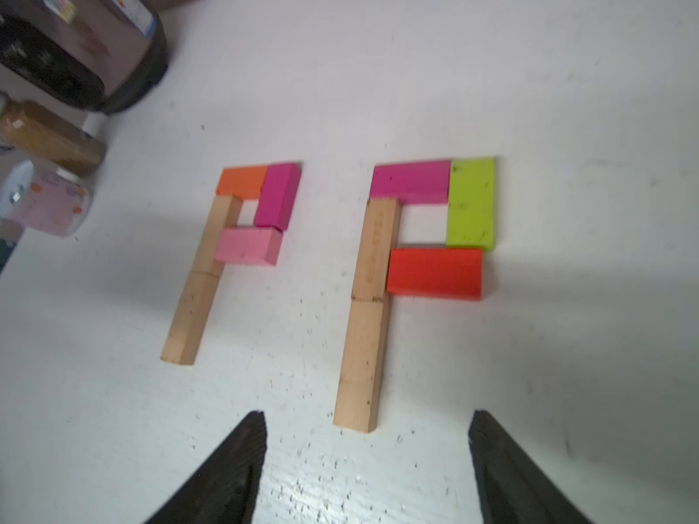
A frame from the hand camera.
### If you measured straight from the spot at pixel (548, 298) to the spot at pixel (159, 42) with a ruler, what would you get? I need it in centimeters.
The segment joining the spot at pixel (548, 298) and the spot at pixel (159, 42) has a length of 58.8 centimeters.

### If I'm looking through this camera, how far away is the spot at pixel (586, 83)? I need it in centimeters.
Measured from the camera, the spot at pixel (586, 83) is 20.0 centimeters away.

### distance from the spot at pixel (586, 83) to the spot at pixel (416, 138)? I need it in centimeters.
The distance separating the spot at pixel (586, 83) and the spot at pixel (416, 138) is roughly 12.5 centimeters.

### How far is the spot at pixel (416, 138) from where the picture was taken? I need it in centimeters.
The estimated depth of the spot at pixel (416, 138) from the camera is 24.6 centimeters.

